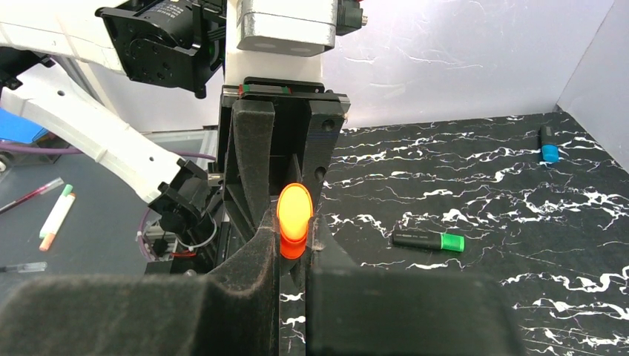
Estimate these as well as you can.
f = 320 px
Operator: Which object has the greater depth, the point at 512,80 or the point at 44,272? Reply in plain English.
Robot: The point at 512,80 is deeper.
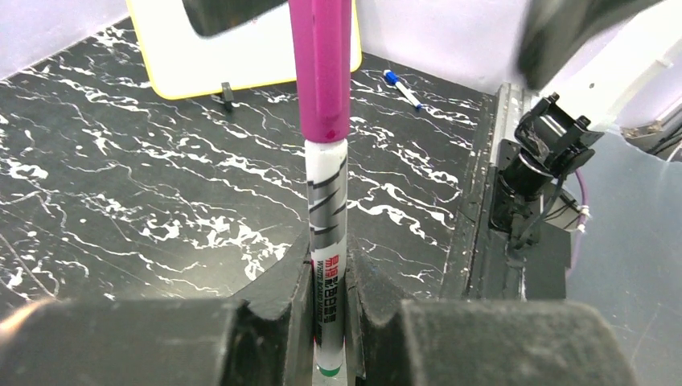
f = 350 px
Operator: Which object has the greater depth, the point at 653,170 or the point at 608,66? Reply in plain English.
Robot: The point at 653,170 is deeper.
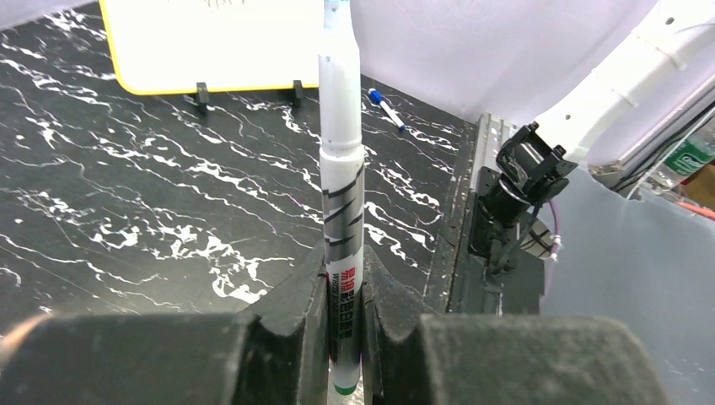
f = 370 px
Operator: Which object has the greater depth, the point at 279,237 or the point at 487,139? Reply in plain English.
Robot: The point at 487,139 is deeper.
